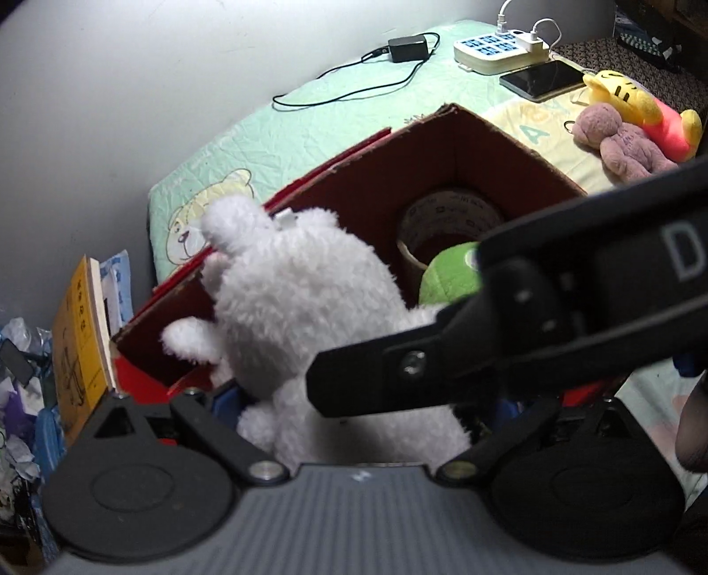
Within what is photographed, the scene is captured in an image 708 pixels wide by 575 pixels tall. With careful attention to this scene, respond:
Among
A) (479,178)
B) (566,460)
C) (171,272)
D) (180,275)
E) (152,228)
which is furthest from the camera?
(152,228)

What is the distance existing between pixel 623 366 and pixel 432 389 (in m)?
0.041

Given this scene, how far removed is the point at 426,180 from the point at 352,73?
1.273 feet

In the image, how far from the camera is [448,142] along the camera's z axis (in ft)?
0.716

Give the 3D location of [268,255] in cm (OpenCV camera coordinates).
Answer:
(-3.2, -1.3, 10.5)

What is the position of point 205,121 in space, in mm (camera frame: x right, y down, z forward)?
(-270, -291, 454)

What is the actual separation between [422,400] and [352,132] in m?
0.412

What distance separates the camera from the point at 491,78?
404 millimetres

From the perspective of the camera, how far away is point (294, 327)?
0.336 feet

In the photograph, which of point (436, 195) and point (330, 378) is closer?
point (330, 378)

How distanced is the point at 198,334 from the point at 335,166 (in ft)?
0.414

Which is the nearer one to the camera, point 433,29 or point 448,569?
point 448,569

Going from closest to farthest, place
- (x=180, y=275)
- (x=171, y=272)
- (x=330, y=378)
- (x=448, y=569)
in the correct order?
(x=448, y=569) < (x=330, y=378) < (x=180, y=275) < (x=171, y=272)

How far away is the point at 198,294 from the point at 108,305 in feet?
1.138

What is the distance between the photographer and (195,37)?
0.332 meters

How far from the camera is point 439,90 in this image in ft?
1.348

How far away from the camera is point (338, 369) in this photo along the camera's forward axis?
82mm

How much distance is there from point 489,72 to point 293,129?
1.048 ft

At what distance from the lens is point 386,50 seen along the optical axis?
0.472m

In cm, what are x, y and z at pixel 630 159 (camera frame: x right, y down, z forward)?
(30.1, -15.2, 25.9)

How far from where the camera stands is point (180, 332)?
16.2 cm

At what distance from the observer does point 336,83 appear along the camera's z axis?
1.554 feet
